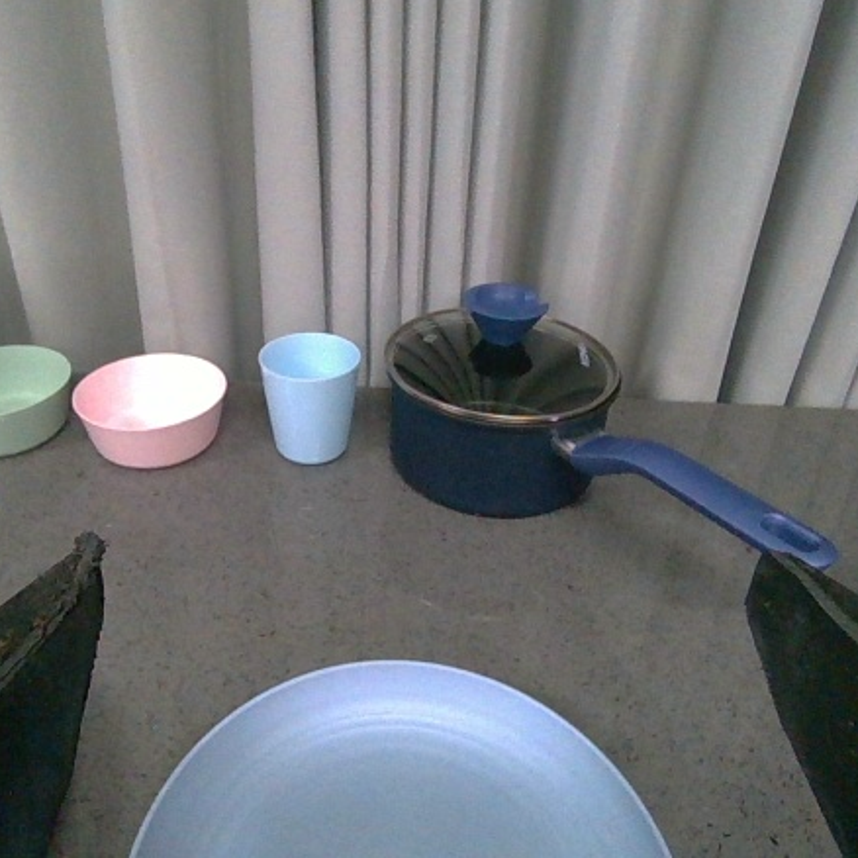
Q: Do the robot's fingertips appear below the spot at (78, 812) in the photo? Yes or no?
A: no
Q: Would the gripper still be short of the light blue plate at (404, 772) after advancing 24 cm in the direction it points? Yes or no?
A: no
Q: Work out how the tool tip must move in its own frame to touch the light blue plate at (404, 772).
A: 1.5 cm to the right / 27.1 cm down / 15.5 cm forward
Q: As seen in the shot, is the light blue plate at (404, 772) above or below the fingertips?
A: below
